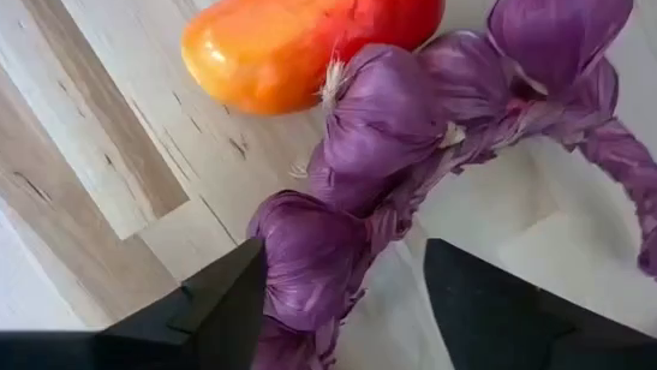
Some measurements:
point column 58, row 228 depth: 21 centimetres
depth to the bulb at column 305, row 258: 13 centimetres
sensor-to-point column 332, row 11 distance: 15 centimetres
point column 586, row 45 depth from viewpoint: 14 centimetres
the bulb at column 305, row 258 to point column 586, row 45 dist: 12 centimetres
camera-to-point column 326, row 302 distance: 14 centimetres
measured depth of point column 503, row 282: 8 centimetres
